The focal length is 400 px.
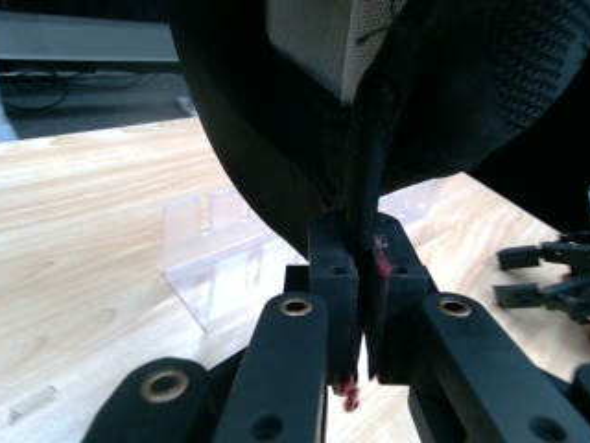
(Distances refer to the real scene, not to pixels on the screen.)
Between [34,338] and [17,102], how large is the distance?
1.721 m

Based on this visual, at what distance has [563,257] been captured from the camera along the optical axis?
1.260ft

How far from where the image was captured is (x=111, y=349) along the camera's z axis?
0.866 feet

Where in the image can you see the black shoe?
[474, 83]

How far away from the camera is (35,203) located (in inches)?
13.65

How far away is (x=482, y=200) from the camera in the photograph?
53.9cm

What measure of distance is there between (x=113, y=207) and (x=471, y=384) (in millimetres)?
365

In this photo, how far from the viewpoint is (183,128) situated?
1.636ft

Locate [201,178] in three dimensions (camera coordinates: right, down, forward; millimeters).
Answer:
(-98, -46, 430)

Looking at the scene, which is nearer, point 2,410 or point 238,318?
point 2,410

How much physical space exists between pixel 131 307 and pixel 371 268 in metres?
0.248

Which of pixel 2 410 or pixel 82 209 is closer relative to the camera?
pixel 2 410

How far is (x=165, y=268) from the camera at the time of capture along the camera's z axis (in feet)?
1.044

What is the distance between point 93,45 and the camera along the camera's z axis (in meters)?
1.669

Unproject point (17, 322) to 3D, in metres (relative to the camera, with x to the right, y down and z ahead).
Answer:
(-0.179, 0.065, 0.265)

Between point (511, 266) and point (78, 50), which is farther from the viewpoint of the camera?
point (78, 50)

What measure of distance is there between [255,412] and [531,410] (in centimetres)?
3.5

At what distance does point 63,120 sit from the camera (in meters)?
1.586
